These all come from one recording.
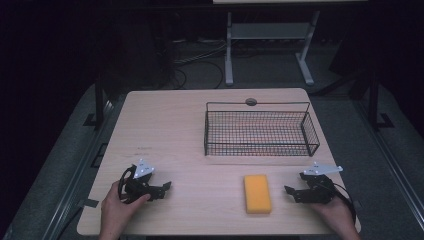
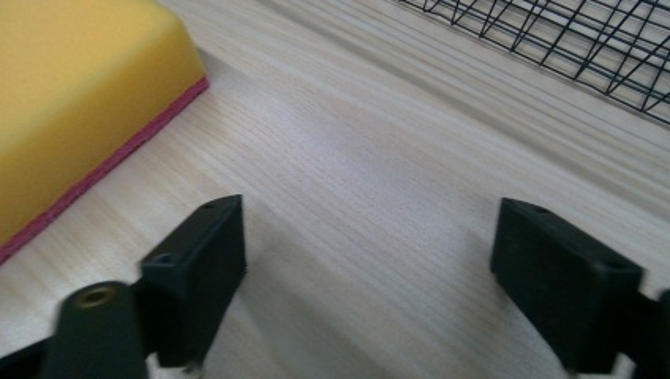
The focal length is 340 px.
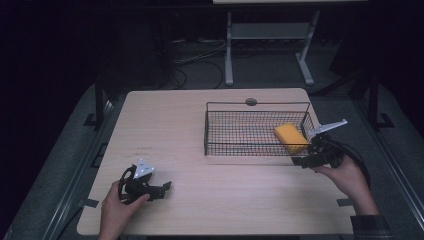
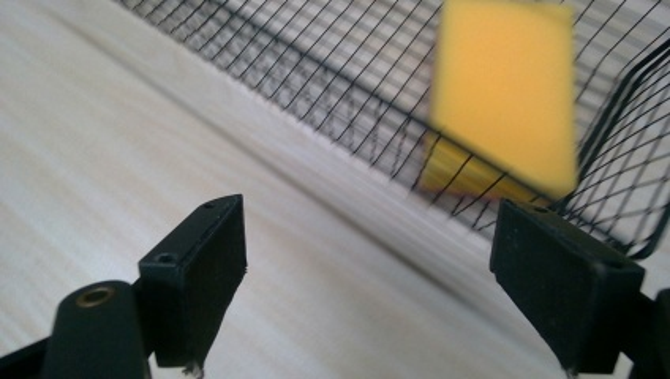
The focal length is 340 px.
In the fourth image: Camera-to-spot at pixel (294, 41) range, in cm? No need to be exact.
23
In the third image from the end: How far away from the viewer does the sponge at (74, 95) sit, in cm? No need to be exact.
10
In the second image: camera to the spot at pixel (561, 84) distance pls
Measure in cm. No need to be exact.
13
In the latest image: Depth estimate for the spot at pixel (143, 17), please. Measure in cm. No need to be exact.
24
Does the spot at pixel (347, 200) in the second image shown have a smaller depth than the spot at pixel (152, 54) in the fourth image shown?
yes
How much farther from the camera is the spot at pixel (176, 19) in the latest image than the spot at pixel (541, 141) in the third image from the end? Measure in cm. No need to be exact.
12
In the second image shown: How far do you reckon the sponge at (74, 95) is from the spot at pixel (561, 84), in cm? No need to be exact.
17
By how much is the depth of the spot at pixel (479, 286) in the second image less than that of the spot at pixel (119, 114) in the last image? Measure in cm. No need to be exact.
12
